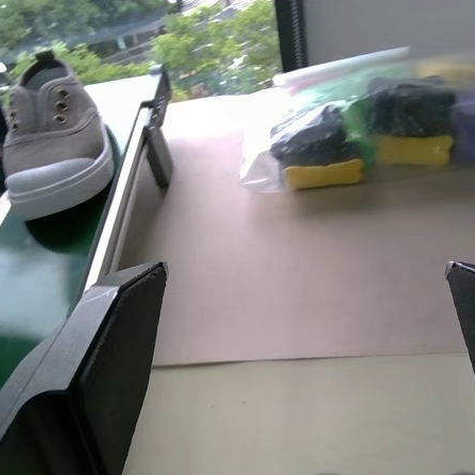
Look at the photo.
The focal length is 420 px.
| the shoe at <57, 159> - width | 7.3 centimeters |
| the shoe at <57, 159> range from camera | 30.0 centimeters |
